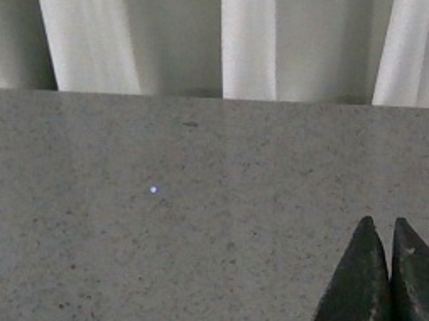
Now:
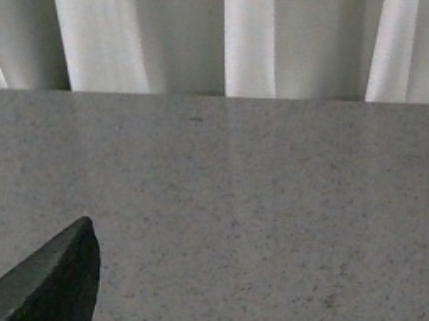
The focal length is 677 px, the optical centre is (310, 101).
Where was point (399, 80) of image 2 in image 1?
[409, 82]
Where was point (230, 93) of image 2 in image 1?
[227, 95]
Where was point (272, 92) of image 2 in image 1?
[273, 94]
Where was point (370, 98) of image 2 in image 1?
[378, 102]
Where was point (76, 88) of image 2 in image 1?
[63, 88]
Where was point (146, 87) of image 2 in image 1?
[137, 87]
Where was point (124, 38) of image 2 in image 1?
[112, 36]
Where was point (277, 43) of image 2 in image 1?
[278, 43]
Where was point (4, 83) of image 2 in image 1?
out of view
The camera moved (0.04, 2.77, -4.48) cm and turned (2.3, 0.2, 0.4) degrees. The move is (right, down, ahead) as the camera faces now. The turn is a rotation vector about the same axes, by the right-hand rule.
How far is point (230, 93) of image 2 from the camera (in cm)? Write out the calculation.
Match in image 1: (227, 95)
Lens distortion: small
Corrected for the turn = (227, 95) rotated by (-2.3, -0.2, -0.4) degrees = (225, 123)
Shift in y = 123 - 93 = 30 px
Pixels from centre = 123 - 101 = 22 px
Depth = (focal length · move down - pixels from centre · move ahead) / shift = (677 · 2.77 - 22 · (-4.48)) / 30 = (1875.29 - (-98.56)) / 30 = 1973.85 / 30 = 65.8 cm
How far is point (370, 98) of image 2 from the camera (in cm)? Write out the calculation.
Match in image 1: (378, 102)
Lens distortion: small
Corrected for the turn = (378, 102) rotated by (-2.3, -0.2, -0.4) degrees = (376, 129)
Shift in y = 129 - 98 = 31 px
Pixels from centre = 129 - 101 = 28 px
Depth = (focal length · move down - pixels from centre · move ahead) / shift = (677 · 2.77 - 28 · (-4.48)) / 31 = (1875.29 - (-125.44)) / 31 = 2000.73 / 31 = 64.5 cm
